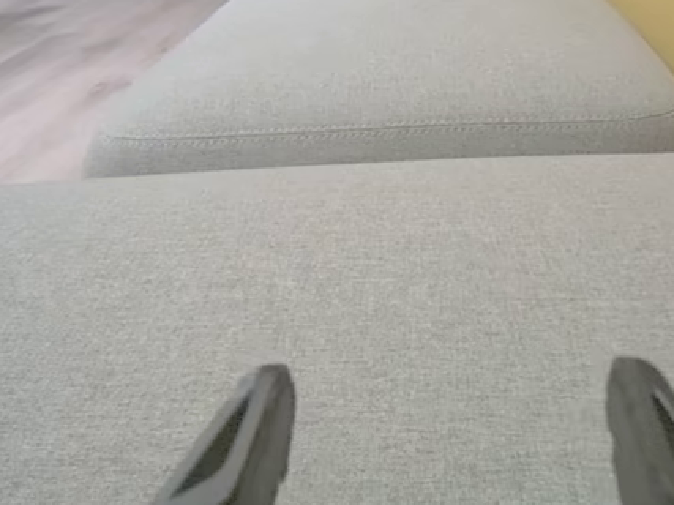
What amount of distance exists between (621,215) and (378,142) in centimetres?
32.7

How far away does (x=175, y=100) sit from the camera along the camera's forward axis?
2.393ft

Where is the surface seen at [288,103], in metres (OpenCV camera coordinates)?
(-0.040, -0.127, 0.698)

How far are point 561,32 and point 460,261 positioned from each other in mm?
530

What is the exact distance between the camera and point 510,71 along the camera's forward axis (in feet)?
2.286

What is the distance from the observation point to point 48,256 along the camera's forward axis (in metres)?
0.372

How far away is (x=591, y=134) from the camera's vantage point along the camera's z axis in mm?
641

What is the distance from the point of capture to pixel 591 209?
37.2cm

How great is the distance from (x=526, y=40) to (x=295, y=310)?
0.545 meters

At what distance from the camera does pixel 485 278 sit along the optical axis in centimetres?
31.4

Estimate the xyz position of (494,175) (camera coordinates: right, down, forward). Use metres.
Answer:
(0.088, -0.043, 0.432)

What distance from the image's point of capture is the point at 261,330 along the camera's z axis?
0.966 feet

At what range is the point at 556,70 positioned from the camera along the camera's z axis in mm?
693

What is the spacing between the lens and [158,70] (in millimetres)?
825

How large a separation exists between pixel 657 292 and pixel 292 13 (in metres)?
0.720

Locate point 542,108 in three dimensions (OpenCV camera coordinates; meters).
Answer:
(0.173, -0.122, 0.653)

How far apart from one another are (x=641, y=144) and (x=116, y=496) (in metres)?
0.546

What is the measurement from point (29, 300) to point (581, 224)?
0.791 ft
